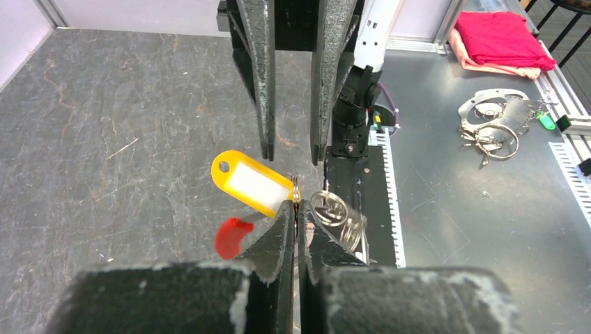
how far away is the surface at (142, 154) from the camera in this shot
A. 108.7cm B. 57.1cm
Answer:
B
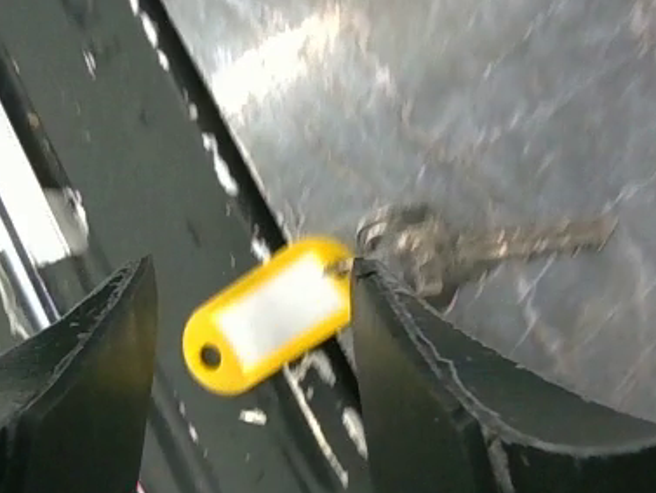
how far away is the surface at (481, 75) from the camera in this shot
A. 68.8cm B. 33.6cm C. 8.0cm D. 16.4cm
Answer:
D
